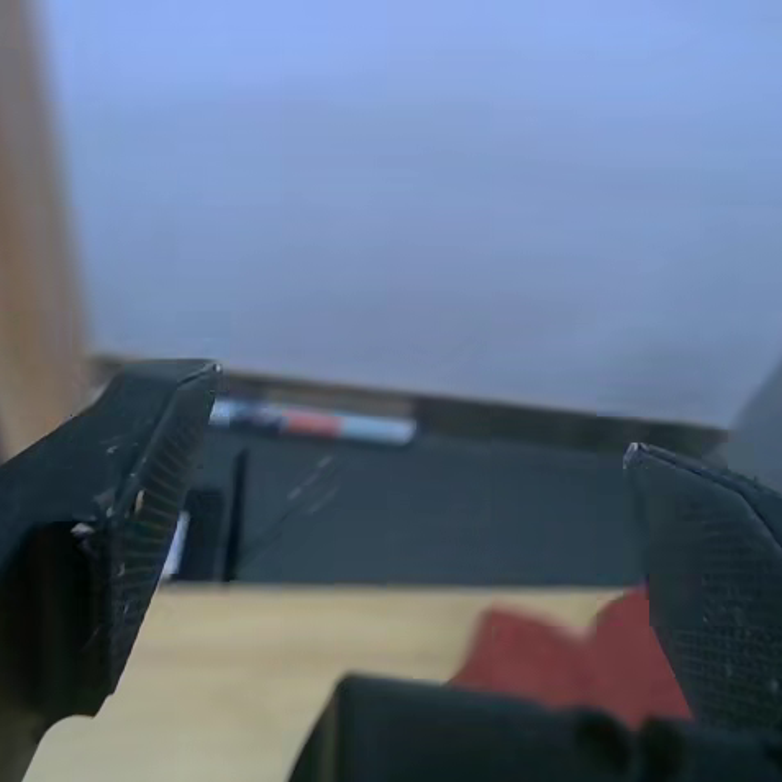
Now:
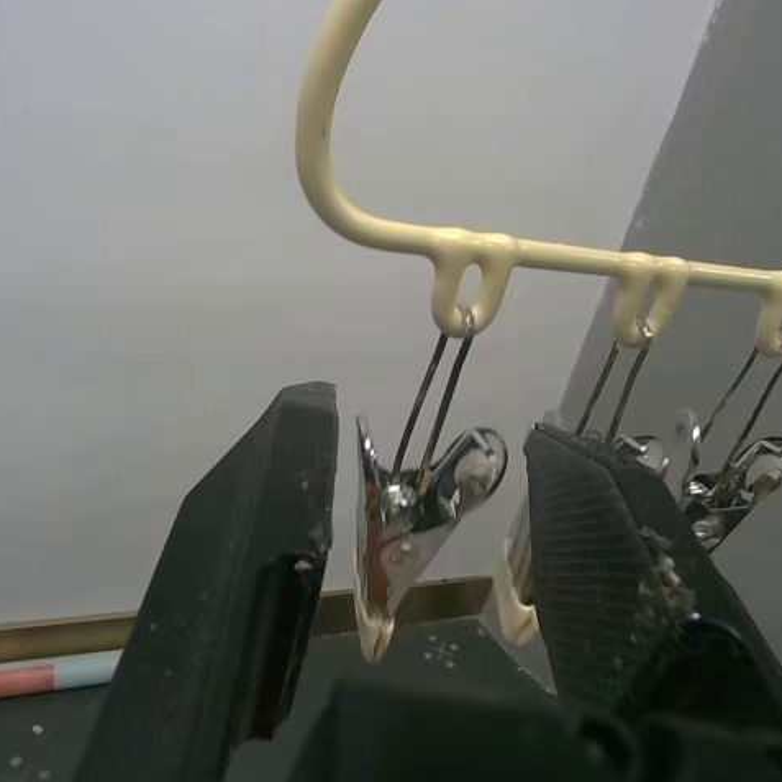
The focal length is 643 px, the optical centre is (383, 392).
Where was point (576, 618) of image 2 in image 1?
on the gripper
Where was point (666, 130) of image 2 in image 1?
out of view
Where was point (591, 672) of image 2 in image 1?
on the gripper
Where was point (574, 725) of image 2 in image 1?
on the gripper
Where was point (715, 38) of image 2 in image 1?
out of view
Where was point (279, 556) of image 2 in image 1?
on the gripper
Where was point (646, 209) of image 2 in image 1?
out of view
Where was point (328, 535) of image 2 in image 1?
on the gripper
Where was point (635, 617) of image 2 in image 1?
on the gripper
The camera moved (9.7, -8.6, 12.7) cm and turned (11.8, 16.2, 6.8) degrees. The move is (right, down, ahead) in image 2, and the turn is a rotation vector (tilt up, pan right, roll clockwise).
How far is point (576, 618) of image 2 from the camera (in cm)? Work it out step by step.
Same point in image 1: it moves with the camera, so can't triangulate
Depth by eye: about 7.8 cm
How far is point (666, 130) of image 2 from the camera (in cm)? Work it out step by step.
Same point in image 1: out of view, so can't triangulate
Depth by eye: about 88.6 cm
